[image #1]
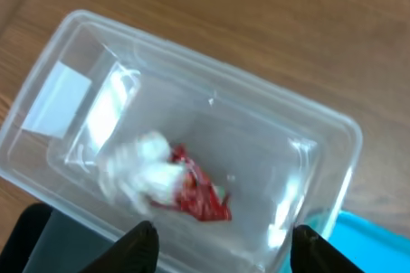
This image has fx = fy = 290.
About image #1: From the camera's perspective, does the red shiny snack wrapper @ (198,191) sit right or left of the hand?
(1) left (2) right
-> 1
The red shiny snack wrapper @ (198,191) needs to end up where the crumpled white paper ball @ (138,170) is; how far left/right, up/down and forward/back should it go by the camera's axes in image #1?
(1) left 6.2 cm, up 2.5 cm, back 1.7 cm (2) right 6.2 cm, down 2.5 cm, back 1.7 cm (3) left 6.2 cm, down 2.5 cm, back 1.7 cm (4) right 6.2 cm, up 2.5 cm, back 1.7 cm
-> 1
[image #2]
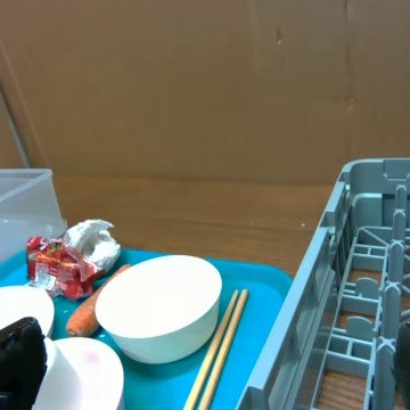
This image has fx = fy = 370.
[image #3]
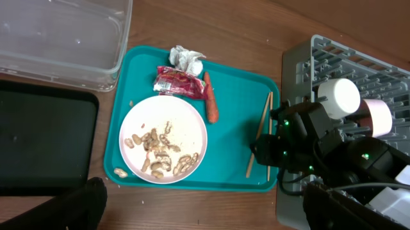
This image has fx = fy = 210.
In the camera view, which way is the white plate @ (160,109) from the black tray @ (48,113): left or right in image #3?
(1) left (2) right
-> 2
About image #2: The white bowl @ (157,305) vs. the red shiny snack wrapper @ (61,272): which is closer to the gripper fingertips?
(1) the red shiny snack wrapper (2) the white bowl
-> 2
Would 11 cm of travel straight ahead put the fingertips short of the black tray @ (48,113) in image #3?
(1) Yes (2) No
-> 1
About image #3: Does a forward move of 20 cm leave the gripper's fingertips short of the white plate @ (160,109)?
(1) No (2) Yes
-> 2
